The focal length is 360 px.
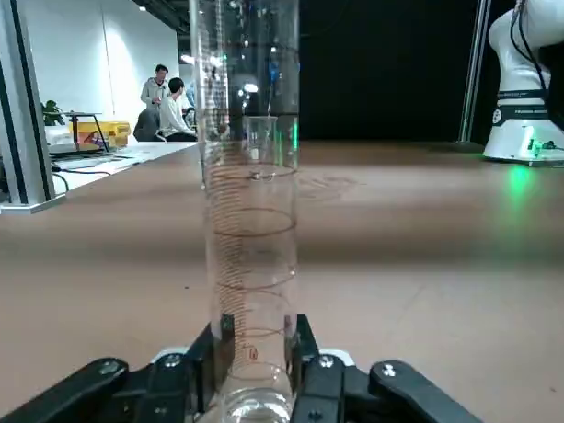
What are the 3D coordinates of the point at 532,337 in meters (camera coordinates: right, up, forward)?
(0.150, -0.076, 0.212)

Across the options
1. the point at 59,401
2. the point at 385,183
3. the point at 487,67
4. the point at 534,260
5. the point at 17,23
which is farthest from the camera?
the point at 487,67

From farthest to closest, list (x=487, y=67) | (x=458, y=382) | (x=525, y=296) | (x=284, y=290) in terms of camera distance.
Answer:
(x=487, y=67)
(x=525, y=296)
(x=458, y=382)
(x=284, y=290)

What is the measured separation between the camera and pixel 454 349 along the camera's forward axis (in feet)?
0.660

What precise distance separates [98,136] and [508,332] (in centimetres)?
122.8

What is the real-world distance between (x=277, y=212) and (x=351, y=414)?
6.1 cm

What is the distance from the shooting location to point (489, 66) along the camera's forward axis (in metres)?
1.537

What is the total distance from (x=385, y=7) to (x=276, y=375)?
169.1 centimetres

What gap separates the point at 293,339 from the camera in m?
0.127

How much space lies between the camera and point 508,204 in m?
0.528

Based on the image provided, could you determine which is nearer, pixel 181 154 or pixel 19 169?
pixel 19 169

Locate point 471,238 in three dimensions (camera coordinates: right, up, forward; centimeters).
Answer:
(20.5, -2.9, 38.5)

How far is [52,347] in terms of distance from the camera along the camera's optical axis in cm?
20.3

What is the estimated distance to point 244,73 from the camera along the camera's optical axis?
0.327 feet

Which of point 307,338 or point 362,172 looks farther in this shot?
point 362,172

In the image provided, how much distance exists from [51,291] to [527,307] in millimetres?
346

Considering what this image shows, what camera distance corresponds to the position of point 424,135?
5.428ft

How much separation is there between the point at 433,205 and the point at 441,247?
0.181 meters

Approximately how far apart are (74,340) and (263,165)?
180 millimetres

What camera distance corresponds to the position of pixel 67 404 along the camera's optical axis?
8.8 cm

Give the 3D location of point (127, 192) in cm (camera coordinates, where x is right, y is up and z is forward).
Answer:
(-25.8, 3.1, 59.3)

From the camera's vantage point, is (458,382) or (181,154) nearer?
(458,382)

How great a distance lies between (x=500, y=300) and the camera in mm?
255
